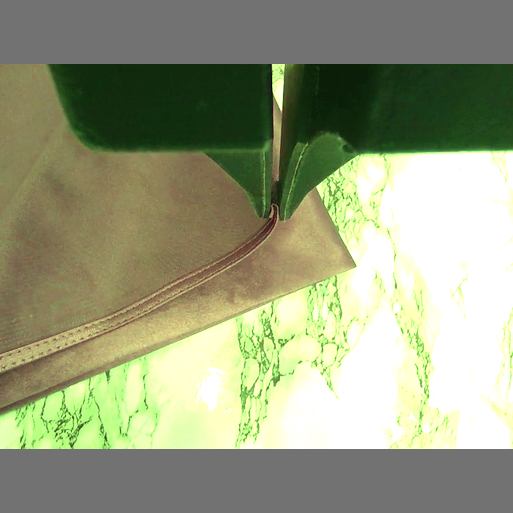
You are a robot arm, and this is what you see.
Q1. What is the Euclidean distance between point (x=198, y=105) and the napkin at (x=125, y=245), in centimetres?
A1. I'd say 15.2 centimetres.

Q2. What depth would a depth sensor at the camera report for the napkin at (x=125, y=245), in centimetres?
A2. 16.8 centimetres from the camera.

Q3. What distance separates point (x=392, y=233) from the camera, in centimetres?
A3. Point (x=392, y=233) sits about 19.5 centimetres away.

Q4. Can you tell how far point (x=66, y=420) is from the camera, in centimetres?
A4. 15.9 centimetres or so.

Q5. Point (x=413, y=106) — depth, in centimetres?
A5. 3.0 centimetres.

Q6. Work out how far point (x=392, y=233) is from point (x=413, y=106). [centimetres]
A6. It's about 17.7 centimetres.

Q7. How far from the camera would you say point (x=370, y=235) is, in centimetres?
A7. Approximately 19.3 centimetres.

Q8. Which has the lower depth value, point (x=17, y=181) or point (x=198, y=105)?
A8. I'd say point (x=198, y=105).

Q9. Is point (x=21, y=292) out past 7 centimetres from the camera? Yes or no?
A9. Yes.

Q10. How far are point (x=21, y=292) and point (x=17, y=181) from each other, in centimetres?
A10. Estimated: 5.8 centimetres.

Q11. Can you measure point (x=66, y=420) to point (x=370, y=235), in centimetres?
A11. Just about 18.8 centimetres.

